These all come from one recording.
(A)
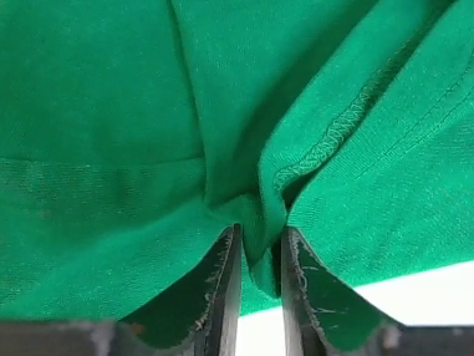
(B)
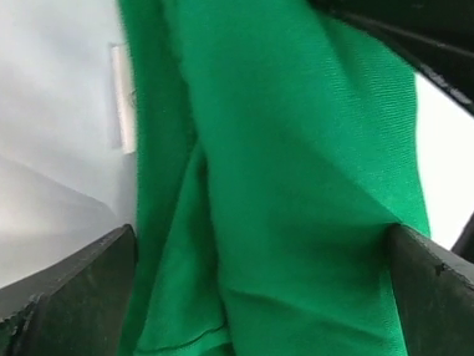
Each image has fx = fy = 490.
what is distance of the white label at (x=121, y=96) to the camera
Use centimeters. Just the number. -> 14.5
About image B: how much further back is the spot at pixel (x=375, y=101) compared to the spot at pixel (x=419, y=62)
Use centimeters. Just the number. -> 3.3
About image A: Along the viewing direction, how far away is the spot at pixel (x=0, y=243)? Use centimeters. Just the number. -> 13.5
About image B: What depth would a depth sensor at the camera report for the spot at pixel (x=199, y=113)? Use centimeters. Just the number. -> 13.7
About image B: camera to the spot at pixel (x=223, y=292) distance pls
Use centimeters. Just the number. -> 15.7
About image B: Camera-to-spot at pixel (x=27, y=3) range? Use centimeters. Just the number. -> 12.8
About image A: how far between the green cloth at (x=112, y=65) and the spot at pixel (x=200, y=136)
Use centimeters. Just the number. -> 3.5
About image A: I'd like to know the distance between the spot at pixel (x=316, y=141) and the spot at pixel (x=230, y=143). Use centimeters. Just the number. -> 2.8
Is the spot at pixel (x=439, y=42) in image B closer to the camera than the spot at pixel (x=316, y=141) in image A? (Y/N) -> Y
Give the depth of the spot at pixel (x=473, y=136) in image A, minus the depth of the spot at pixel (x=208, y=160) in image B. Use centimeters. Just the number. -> 6.4
